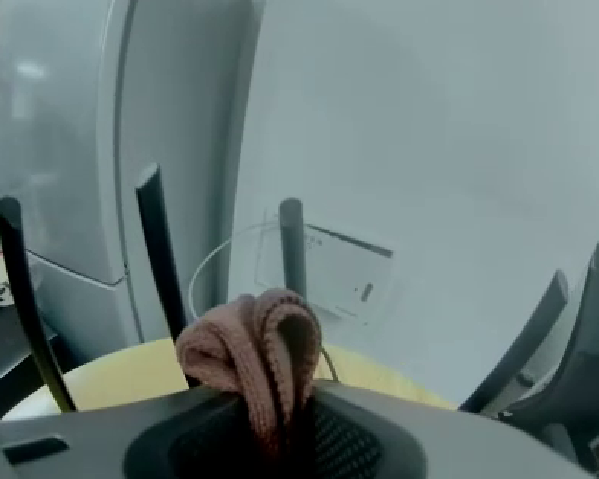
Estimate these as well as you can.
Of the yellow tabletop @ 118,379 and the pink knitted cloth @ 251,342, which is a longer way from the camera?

the yellow tabletop

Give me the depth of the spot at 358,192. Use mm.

Roughly 481mm.

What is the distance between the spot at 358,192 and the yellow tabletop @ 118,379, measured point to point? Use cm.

50.7cm or so.

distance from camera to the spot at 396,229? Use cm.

47.9cm from the camera.

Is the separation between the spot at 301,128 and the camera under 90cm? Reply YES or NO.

YES

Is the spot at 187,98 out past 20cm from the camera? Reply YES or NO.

YES

